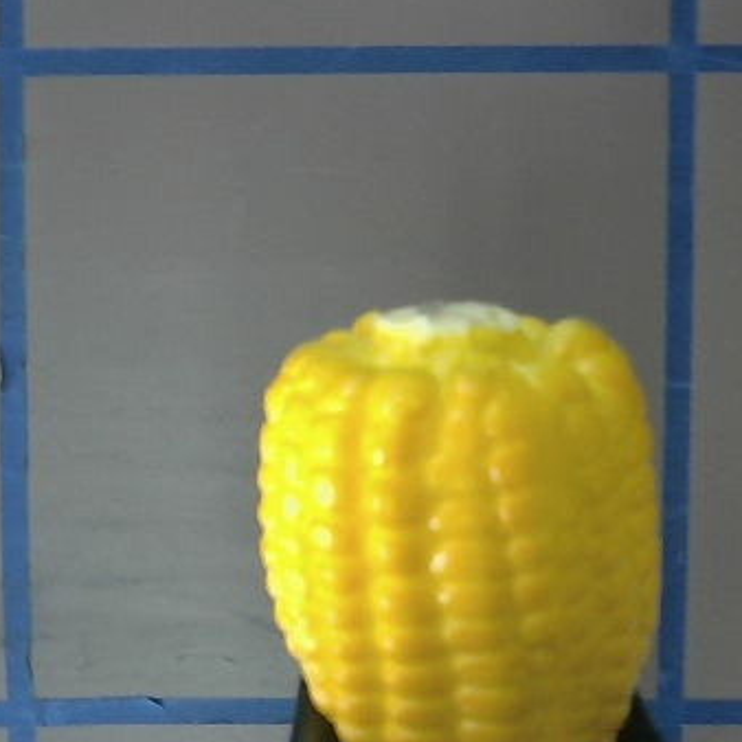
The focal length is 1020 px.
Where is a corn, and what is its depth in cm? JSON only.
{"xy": [464, 547], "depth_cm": 11.5}
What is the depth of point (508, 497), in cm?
11.4
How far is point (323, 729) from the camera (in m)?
0.13
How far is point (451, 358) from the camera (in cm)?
12.2
